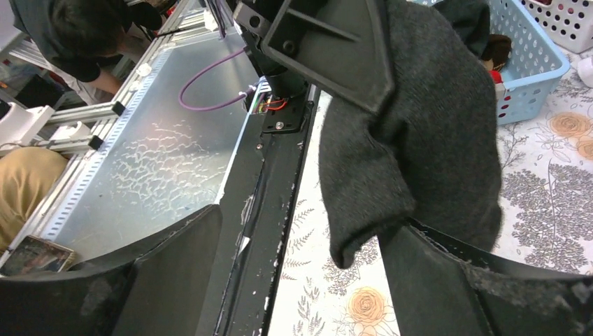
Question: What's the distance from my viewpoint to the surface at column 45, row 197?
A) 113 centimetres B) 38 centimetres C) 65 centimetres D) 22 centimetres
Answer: C

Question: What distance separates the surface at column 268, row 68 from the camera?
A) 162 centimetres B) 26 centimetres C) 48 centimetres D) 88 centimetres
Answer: C

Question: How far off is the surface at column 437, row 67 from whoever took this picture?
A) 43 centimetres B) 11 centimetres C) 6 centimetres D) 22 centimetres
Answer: B

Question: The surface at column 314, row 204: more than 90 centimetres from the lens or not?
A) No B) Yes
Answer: A

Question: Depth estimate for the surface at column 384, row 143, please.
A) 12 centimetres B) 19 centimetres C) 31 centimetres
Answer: A

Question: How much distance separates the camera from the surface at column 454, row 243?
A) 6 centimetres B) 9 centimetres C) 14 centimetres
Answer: B

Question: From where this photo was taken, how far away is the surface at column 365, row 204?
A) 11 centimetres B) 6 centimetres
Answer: A

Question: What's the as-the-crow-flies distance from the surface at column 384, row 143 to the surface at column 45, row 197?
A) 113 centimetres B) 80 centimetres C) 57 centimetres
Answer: B

